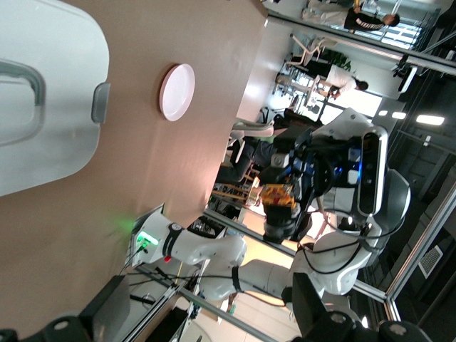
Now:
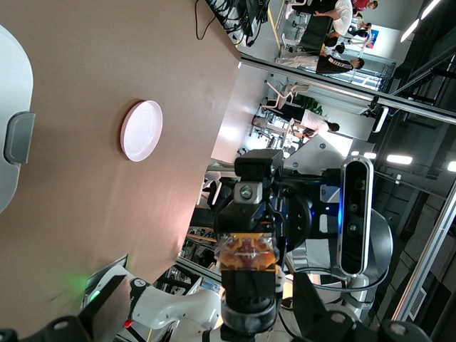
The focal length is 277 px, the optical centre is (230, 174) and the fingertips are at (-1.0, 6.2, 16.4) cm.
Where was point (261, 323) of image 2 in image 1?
[285, 233]
